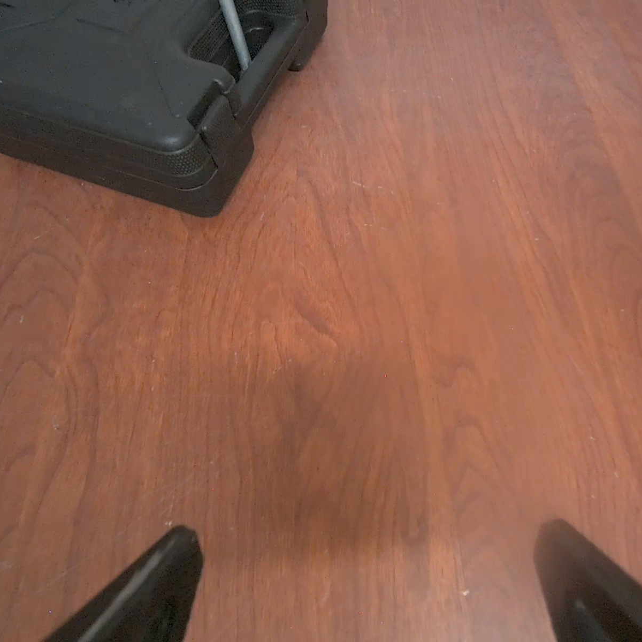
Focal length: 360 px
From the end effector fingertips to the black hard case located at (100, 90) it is 26.7 cm.
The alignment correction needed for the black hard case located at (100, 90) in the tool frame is 15.9 cm left and 10.9 cm up.
